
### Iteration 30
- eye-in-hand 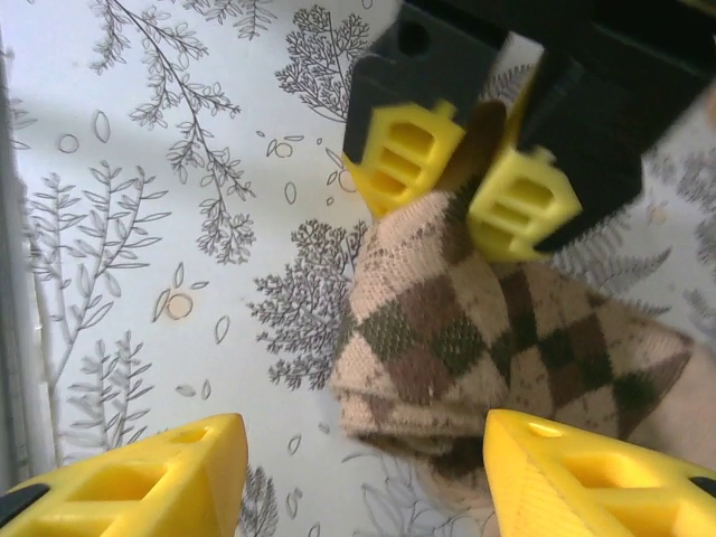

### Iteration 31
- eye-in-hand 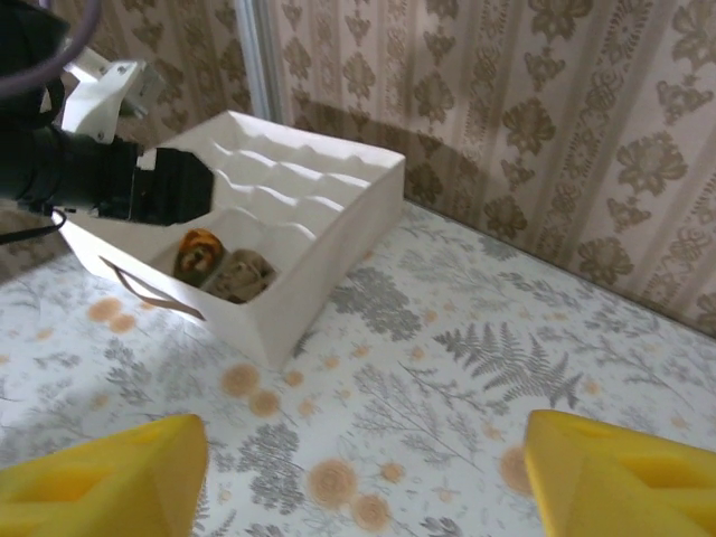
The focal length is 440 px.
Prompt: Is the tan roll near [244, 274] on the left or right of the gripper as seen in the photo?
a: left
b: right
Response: a: left

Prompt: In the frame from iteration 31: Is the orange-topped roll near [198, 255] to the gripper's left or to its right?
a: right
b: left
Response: b: left

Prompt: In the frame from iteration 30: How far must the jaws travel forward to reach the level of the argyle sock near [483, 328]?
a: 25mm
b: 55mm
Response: a: 25mm

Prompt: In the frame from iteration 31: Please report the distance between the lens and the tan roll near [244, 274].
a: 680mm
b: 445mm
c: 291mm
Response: b: 445mm

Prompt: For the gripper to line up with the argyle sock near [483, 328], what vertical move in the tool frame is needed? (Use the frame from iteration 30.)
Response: Up by 10mm

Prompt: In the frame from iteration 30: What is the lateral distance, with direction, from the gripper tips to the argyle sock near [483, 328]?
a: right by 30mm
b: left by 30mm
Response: a: right by 30mm

